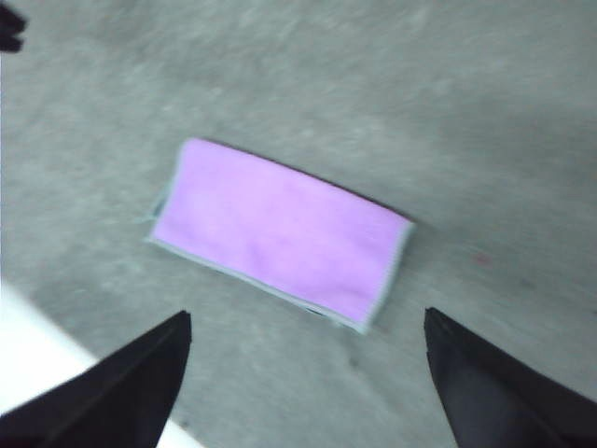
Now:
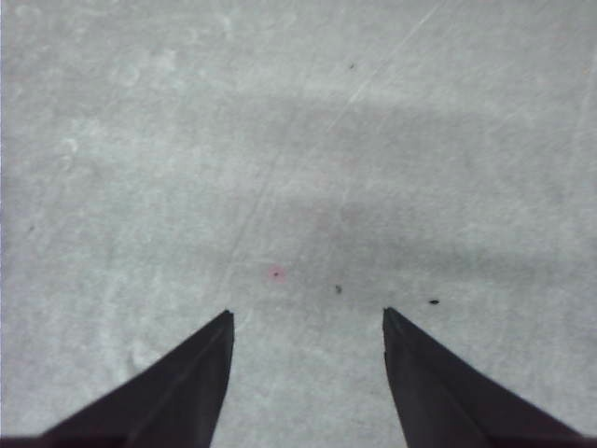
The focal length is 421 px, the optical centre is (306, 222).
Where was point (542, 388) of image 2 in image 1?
out of view
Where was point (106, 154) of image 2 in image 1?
[379, 143]
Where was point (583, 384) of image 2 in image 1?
out of view
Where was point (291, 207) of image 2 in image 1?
[509, 216]
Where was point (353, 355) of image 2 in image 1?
[528, 334]
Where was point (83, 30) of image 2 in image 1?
[382, 48]
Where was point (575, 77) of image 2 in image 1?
out of view
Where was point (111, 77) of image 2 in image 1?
[395, 88]
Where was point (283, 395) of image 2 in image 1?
hidden
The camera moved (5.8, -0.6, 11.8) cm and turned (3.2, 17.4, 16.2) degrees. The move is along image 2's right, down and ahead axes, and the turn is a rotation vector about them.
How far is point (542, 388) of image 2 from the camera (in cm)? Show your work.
Same point in image 1: out of view, so can't triangulate
Depth ≈ 21.8 cm
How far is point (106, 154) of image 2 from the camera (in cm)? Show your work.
Same point in image 1: (379, 143)
Lens distortion: small
Without the rotation = (379, 143) rotated by (-3.2, -17.4, -16.2) degrees = (230, 168)
Shift in x = 230 - 106 = 124 px
Pixels from centre = 230 - 306 = -76 px
Depth = (focal length × move right - pixels from centre × move ahead) / shift = (421 × 5.8 - (-76) × 11.8) / 124 = (2441.8 - (-896.8)) / 124 = 3338.6 / 124 = 26.9 cm
